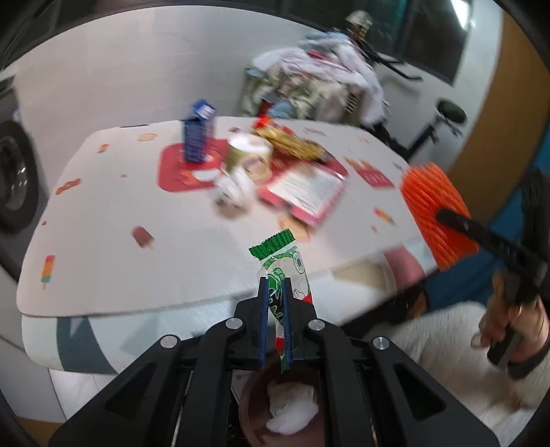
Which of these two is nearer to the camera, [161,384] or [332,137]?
[161,384]

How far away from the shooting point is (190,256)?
0.230 meters

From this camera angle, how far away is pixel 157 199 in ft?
0.913

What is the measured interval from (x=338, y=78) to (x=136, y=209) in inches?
38.73

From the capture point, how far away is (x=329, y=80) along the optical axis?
80.2 centimetres

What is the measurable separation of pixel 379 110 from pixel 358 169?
67.5 centimetres

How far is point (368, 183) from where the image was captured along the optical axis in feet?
1.379

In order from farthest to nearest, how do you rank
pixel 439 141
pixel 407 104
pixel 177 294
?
pixel 407 104, pixel 439 141, pixel 177 294

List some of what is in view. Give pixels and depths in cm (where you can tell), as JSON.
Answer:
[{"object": "gold wrapper", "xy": [292, 143], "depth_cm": 35.6}, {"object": "brown bin", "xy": [256, 406]}]

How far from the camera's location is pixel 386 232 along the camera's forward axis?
323mm

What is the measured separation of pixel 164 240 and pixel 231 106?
1201 millimetres

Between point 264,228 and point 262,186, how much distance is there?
0.093 metres

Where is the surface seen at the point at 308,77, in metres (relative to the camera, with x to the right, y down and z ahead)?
(0.176, -0.750, 0.849)

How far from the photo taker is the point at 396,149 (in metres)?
1.054

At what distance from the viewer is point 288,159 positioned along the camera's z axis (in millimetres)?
415

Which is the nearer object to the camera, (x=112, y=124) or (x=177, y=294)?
(x=177, y=294)

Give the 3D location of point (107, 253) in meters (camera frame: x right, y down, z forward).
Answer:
(-0.206, 0.031, 0.202)

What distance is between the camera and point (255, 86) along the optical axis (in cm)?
103.3
